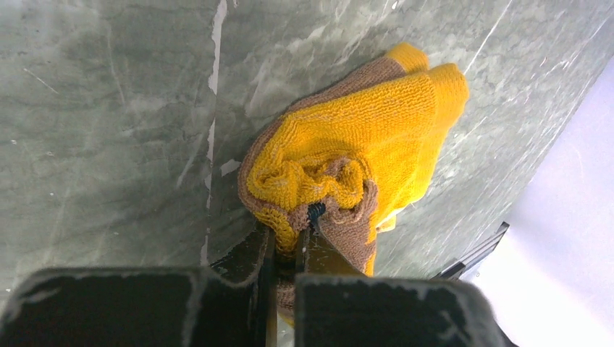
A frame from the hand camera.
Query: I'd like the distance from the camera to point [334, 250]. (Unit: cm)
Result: From the lens, point [334, 250] is about 9.2 centimeters away.
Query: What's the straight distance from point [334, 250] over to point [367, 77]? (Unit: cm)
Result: Straight-line distance, point [334, 250] to point [367, 77]: 8.8 centimeters.
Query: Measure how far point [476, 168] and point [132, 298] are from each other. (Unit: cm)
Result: The estimated distance from point [132, 298] to point [476, 168] is 36.1 centimeters.
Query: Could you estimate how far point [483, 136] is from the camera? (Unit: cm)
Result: The camera is separated from point [483, 136] by 29.9 centimeters.
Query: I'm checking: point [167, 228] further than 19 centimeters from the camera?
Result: Nope.
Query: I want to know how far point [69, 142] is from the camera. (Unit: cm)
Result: The scene depth at point [69, 142] is 9.3 centimeters.
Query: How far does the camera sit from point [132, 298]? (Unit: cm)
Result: Point [132, 298] has a depth from the camera of 3.2 centimeters.
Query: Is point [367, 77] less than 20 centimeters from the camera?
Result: Yep.
